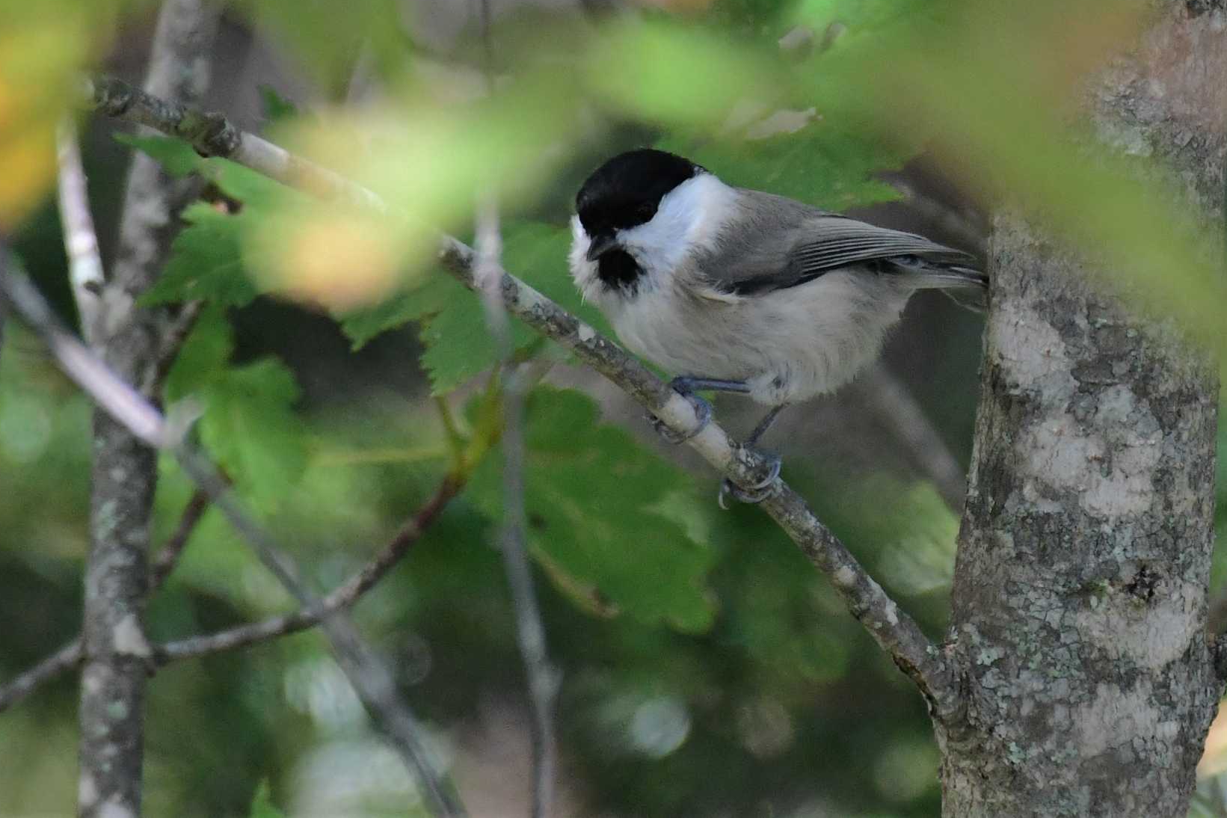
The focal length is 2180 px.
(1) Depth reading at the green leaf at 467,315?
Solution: Around 19.7 in.
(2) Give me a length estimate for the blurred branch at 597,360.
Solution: It measures roughly 8.6 in.
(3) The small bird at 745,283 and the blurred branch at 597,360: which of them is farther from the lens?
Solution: The small bird, it's more distant.
